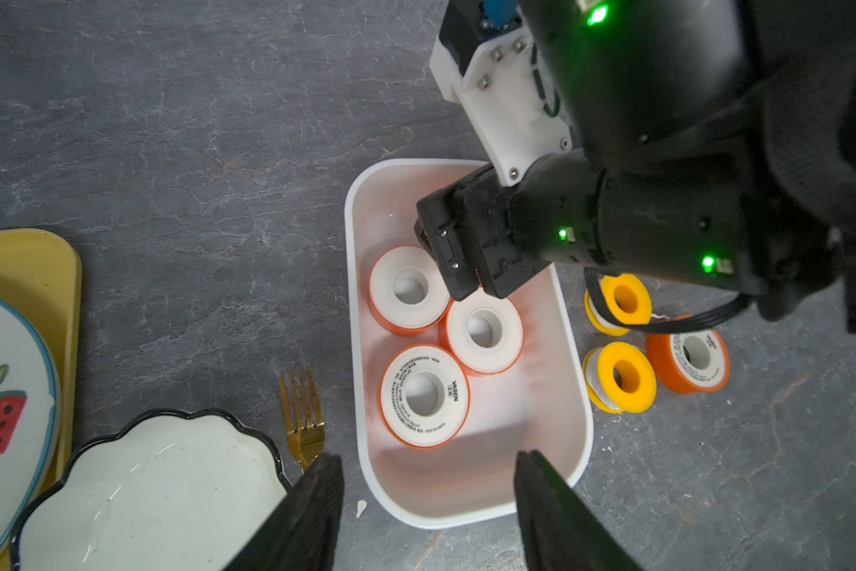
Someone facing the camera is told to glance toward the white dish located at (165, 495). With 12 o'clock straight ahead, should they glance nearer 9 o'clock or 3 o'clock?
(A) 3 o'clock
(B) 9 o'clock
A
Which edge of the photo, left or right, is the white dish located at (165, 495) farther from?
(A) left
(B) right
B
